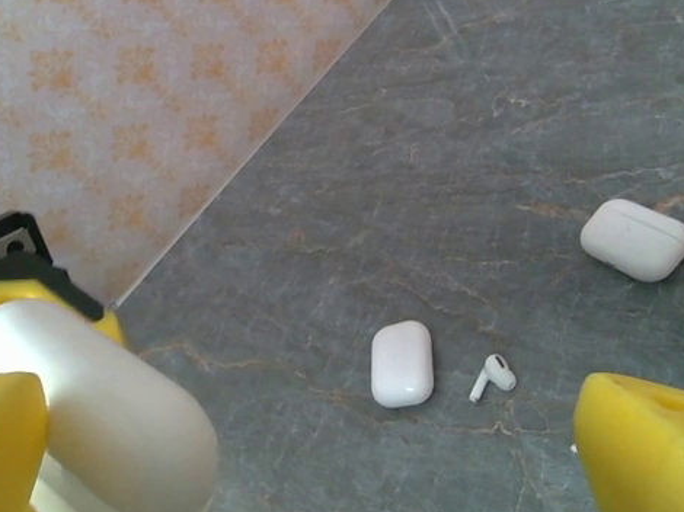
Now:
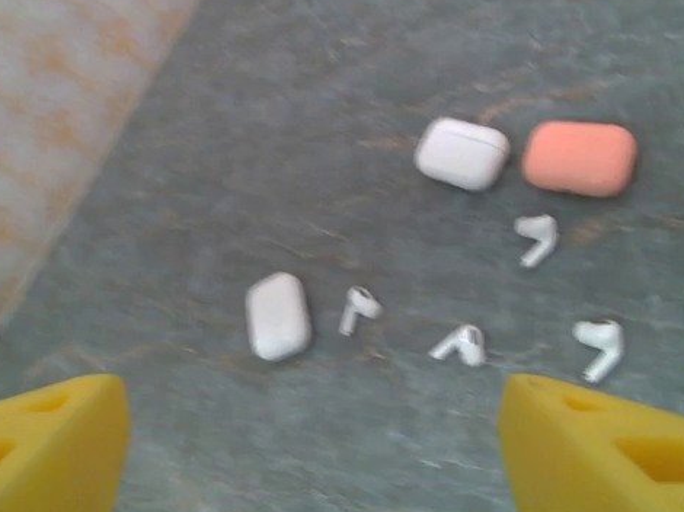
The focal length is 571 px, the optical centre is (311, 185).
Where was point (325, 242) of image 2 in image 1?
[462, 299]
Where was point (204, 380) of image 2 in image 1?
[311, 409]
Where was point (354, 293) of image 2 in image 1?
[491, 360]
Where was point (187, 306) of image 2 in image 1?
[304, 330]
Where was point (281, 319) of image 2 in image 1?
[404, 367]
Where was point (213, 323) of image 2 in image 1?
[329, 354]
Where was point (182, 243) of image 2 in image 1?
[309, 267]
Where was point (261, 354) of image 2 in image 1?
[377, 398]
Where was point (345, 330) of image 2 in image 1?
[473, 397]
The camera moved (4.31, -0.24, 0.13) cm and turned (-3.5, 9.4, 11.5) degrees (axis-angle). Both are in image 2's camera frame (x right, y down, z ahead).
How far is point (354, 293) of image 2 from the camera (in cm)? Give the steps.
Match in image 1: (491, 360)
Lens distortion: small
Without the rotation = (491, 360) rotated by (3.5, -9.4, -11.5) degrees = (417, 288)
Parallax in x = 417 - 354 = 63 px
Pixels from centre = 417 - 311 = 106 px
Depth = (focal length * move right - pixels from centre * move ahead) / parallax = (571 * 4.31 - 106 * 0.13) / 63 = (2461.01 - 13.78) / 63 = 2447.23 / 63 = 38.8 cm
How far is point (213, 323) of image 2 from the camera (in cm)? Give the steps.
Match in image 1: (329, 354)
Lens distortion: small
Without the rotation = (329, 354) rotated by (3.5, -9.4, -11.5) degrees = (266, 320)
Parallax in x = 266 - 213 = 53 px
Pixels from centre = 266 - 311 = -45 px
Depth = (focal length * move right - pixels from centre * move ahead) / parallax = (571 * 4.31 - (-45) * 0.13) / 53 = (2461.01 - (-5.85)) / 53 = 2466.86 / 53 = 46.5 cm
